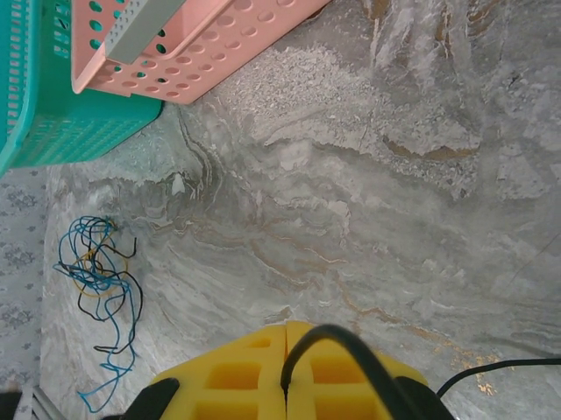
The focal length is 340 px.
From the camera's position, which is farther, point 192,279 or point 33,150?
point 33,150

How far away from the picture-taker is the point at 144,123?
32.0cm

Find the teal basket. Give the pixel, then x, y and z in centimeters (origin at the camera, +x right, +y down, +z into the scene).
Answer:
[80, 123], at (-16.0, -6.9, 27.0)

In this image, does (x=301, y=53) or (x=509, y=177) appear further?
(x=301, y=53)

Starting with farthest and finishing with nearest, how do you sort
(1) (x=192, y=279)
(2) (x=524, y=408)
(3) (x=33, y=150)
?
(3) (x=33, y=150) → (1) (x=192, y=279) → (2) (x=524, y=408)

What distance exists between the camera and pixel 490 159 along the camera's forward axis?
0.123 metres

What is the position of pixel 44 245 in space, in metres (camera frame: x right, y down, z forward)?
(-0.494, 0.073, 0.705)

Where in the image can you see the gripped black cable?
(337,336)

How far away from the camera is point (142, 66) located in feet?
0.666

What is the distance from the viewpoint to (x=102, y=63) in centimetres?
18.4

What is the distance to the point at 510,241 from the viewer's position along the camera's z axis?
4.62 inches

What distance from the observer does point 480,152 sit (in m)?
0.125

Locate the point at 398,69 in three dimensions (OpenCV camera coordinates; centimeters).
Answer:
(5.1, -6.2, 15.0)

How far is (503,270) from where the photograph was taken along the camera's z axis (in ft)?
0.389

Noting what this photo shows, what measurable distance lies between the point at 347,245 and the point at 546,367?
8.4 cm

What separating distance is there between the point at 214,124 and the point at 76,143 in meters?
0.159

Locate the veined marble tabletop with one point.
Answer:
(351,219)

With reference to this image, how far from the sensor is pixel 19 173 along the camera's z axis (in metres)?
0.689

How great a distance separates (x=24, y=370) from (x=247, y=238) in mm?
714

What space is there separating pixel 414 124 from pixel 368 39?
0.165ft
